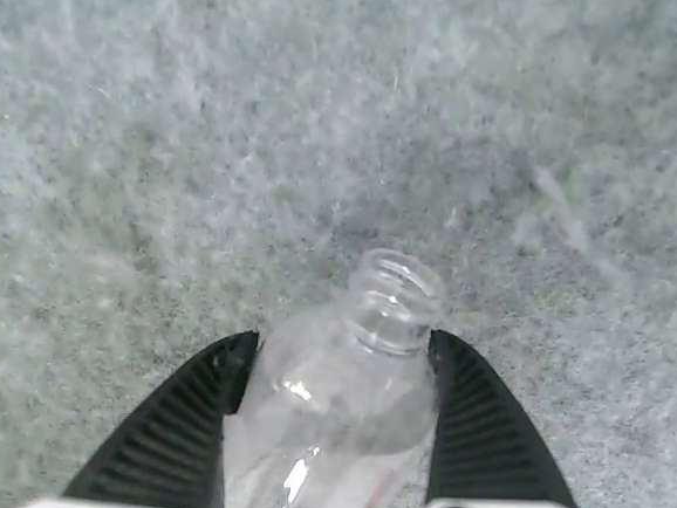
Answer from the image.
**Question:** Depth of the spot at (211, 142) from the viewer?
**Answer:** The range from the camera to the spot at (211, 142) is 138 millimeters.

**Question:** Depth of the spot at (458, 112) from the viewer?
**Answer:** The range from the camera to the spot at (458, 112) is 136 millimeters.

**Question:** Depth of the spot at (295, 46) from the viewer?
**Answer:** The range from the camera to the spot at (295, 46) is 131 millimeters.

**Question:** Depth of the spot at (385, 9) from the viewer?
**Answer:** The range from the camera to the spot at (385, 9) is 128 millimeters.

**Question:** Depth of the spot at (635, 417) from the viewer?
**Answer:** The range from the camera to the spot at (635, 417) is 171 millimeters.

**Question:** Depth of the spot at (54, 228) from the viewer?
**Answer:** The range from the camera to the spot at (54, 228) is 145 millimeters.

